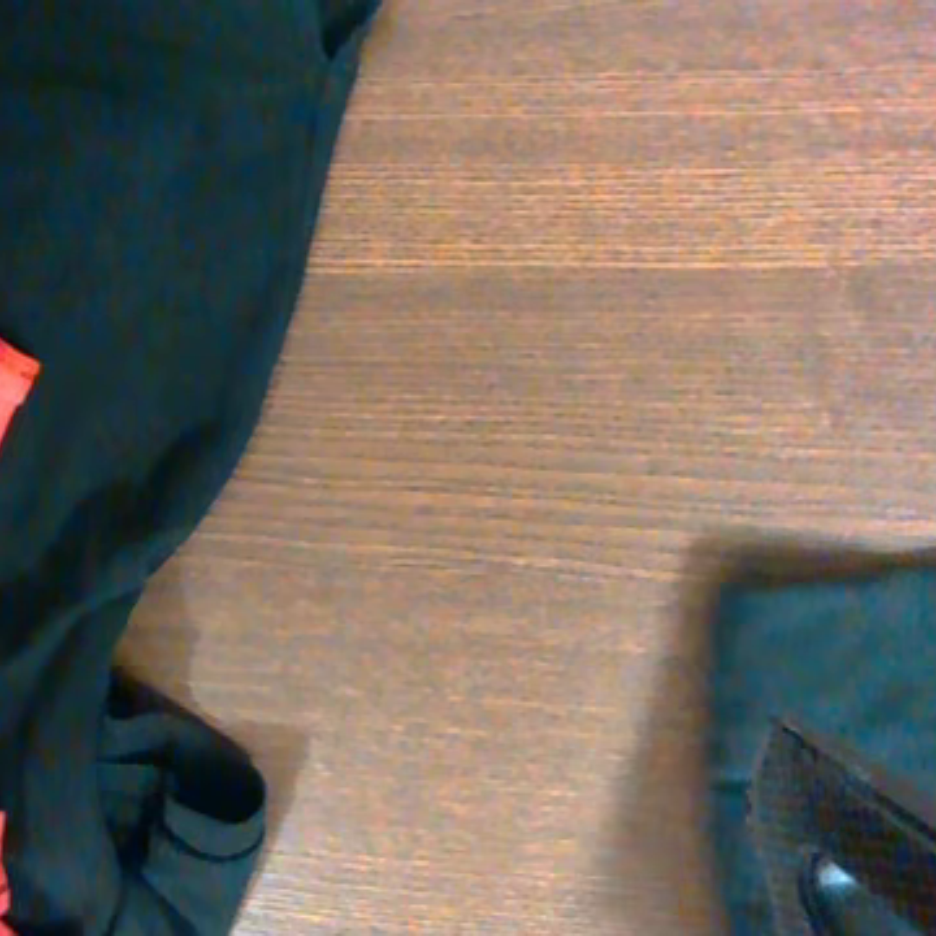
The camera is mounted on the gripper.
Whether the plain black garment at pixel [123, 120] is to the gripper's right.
No.
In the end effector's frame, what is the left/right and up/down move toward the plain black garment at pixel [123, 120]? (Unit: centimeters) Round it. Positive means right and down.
-8, -5
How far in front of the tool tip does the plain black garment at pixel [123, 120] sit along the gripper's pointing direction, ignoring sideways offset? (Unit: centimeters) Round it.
25
